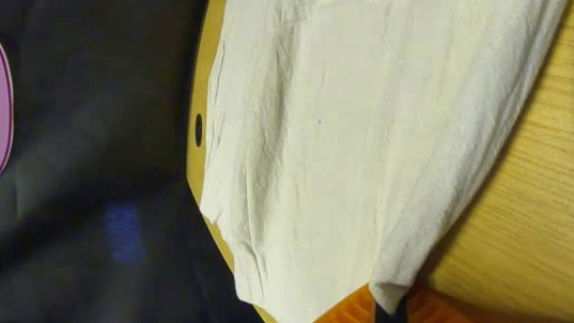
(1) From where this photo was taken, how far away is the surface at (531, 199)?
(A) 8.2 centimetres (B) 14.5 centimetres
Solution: (A) 8.2 centimetres
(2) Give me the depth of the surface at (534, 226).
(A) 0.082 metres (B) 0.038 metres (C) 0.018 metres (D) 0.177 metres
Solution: (A) 0.082 metres
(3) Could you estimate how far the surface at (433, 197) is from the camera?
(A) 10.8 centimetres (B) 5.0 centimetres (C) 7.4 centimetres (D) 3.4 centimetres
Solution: (A) 10.8 centimetres
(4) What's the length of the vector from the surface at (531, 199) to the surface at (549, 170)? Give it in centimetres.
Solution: 1.2 centimetres
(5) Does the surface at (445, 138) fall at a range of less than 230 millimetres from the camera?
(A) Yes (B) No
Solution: (A) Yes
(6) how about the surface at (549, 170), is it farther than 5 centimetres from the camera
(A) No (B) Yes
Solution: (B) Yes
